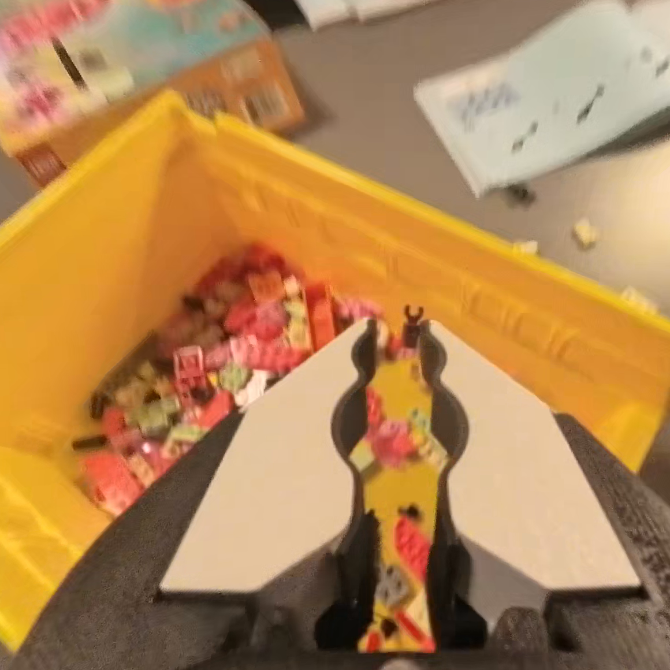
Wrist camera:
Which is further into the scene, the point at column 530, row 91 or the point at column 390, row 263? the point at column 530, row 91
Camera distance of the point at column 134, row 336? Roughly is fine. approx. 0.32 meters
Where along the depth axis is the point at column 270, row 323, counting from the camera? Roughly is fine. approx. 0.31 meters
